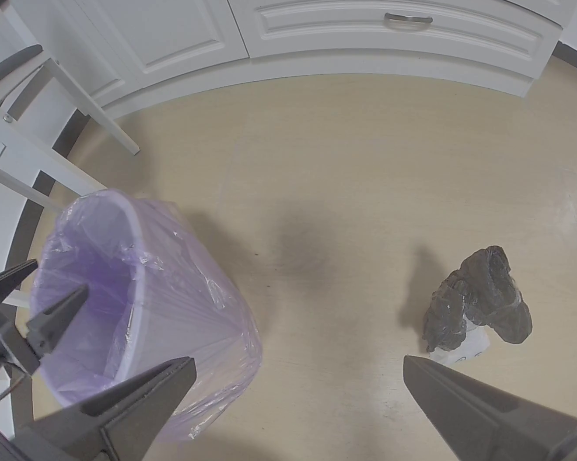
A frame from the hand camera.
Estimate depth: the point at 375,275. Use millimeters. 345 millimeters
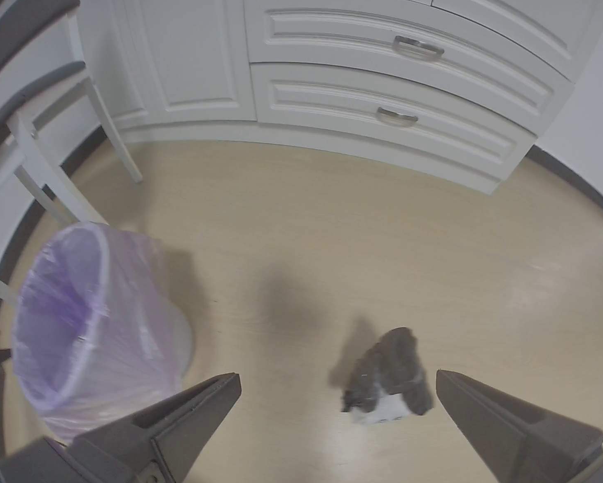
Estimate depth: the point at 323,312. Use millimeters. 383 millimeters
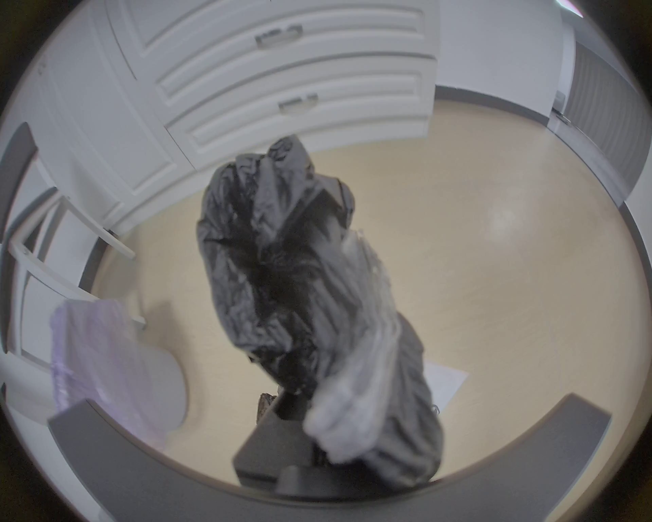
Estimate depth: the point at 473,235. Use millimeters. 284 millimeters
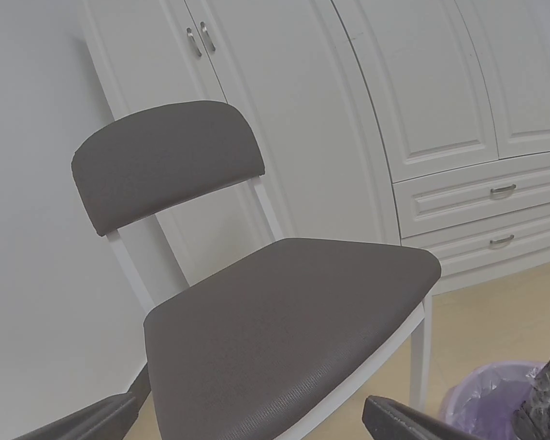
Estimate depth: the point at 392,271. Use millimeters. 295 millimeters
